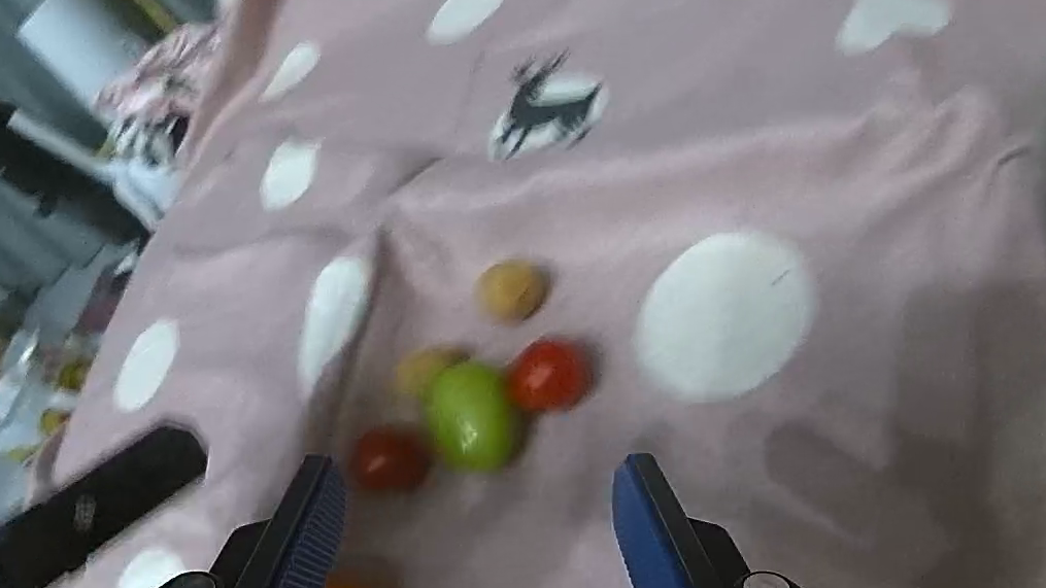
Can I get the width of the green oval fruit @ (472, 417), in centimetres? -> 3.2 cm
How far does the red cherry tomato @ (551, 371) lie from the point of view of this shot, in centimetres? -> 22.5 cm
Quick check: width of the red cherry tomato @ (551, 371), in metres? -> 0.030 m
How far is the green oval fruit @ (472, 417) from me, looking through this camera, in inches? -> 8.8 in
